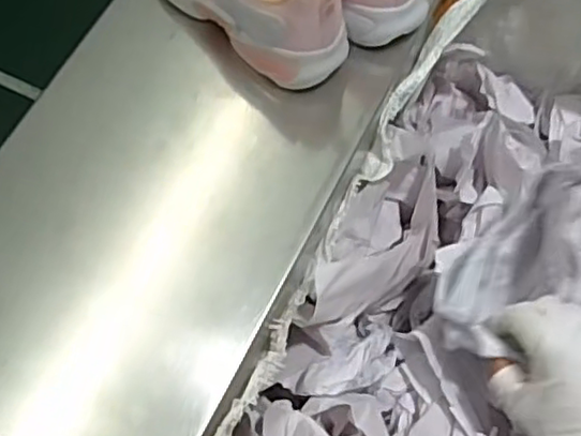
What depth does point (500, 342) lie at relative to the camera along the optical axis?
477 millimetres

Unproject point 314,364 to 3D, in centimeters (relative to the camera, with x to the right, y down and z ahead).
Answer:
(1.9, 11.4, 53.7)

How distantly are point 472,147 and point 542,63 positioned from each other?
0.452 feet

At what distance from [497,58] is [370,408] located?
1.198 feet

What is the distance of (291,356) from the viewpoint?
563mm

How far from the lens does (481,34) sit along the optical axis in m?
0.667

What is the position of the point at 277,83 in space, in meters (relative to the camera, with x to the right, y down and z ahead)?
(-0.010, -0.103, 0.547)

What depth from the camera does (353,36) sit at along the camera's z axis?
1.794 feet

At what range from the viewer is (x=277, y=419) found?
47.3cm

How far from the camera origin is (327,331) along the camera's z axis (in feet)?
1.773

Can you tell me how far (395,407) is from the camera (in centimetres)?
56.1

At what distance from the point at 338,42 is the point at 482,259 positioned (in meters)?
0.191

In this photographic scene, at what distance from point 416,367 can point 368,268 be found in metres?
0.101

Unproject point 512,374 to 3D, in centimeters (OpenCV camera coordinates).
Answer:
(15.0, 10.6, 46.9)

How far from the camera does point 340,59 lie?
0.542 meters

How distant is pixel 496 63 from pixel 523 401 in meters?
0.354

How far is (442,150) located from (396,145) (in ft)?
0.266

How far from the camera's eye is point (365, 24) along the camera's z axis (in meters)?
0.540
